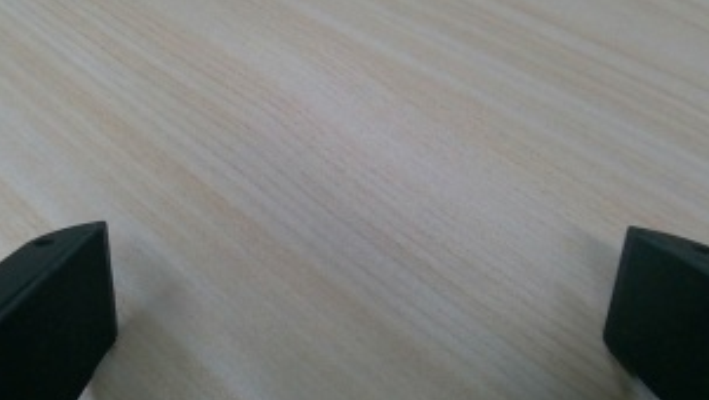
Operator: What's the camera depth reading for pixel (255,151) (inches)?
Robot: ~4.5 in
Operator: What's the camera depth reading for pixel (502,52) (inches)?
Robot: ~5.2 in
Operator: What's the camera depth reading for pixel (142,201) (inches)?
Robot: ~4.2 in
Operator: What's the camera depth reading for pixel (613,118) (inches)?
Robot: ~4.9 in
